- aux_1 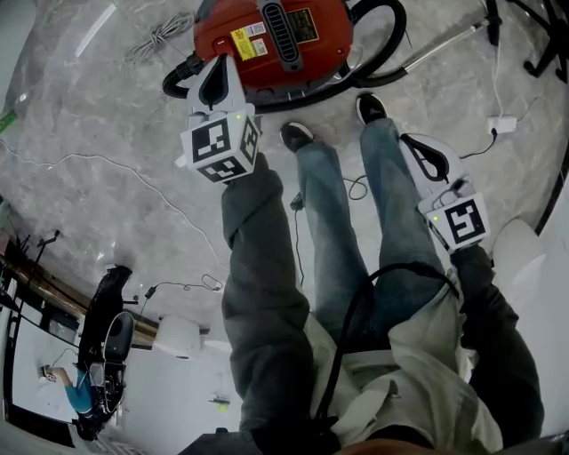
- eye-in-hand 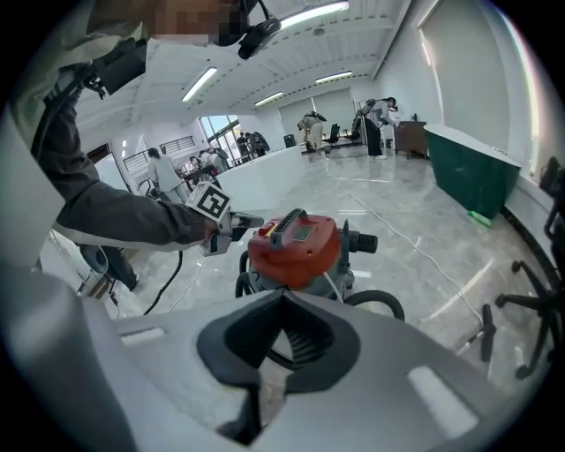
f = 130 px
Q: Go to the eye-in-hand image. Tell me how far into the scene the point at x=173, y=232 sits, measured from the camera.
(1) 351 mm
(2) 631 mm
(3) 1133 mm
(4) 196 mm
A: (4) 196 mm
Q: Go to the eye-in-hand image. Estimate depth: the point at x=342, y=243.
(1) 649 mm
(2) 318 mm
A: (2) 318 mm
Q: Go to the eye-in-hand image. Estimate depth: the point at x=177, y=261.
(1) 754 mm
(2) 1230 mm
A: (2) 1230 mm
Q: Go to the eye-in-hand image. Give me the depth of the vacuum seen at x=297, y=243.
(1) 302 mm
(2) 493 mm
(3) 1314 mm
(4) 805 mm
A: (1) 302 mm
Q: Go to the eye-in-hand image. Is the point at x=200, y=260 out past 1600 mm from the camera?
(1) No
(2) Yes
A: (1) No
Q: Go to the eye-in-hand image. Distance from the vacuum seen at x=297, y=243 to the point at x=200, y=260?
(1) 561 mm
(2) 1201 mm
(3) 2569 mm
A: (2) 1201 mm
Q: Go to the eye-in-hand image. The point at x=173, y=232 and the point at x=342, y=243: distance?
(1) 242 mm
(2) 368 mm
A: (2) 368 mm
